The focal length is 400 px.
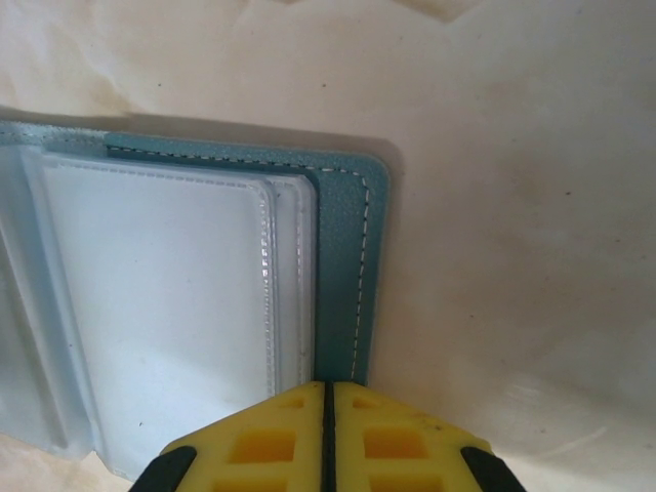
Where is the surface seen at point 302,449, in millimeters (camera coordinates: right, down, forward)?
(-4, 31, 63)

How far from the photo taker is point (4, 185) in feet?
0.295

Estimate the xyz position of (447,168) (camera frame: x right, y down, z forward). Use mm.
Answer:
(21, -14, 70)

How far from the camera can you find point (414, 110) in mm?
68

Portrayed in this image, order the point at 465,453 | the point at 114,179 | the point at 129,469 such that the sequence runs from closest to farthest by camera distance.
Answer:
the point at 465,453, the point at 114,179, the point at 129,469

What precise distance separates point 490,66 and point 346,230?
0.116 feet

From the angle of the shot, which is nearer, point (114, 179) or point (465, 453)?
point (465, 453)

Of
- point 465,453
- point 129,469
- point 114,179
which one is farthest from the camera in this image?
point 129,469

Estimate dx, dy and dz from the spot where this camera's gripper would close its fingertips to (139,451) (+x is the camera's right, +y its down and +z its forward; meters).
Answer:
(-0.054, 0.022, 0.020)

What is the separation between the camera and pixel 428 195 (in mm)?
72

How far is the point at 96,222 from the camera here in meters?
0.087

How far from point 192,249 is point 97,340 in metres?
0.043

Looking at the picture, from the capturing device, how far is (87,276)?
0.094 metres

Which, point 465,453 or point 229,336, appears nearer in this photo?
point 465,453

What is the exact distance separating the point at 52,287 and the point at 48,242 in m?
0.013

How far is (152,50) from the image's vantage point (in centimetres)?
7.7

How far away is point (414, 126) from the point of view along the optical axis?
6.9 cm

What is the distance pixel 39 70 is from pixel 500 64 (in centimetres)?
9.3

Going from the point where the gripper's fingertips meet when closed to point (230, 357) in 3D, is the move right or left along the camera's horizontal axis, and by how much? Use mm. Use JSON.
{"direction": "left", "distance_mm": 22}

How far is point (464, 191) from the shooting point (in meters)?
0.070

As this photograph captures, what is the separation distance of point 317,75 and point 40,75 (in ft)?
0.209

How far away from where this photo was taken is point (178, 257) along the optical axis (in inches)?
3.29

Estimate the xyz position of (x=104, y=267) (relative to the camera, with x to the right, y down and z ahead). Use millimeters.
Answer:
(-51, 4, 91)

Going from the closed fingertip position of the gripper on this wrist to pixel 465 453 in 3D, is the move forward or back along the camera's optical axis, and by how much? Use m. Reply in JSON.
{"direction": "back", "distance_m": 0.032}

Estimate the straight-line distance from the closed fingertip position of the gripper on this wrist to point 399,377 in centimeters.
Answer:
1.7

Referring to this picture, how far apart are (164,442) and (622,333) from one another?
0.110 m

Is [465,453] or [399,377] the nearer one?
[465,453]
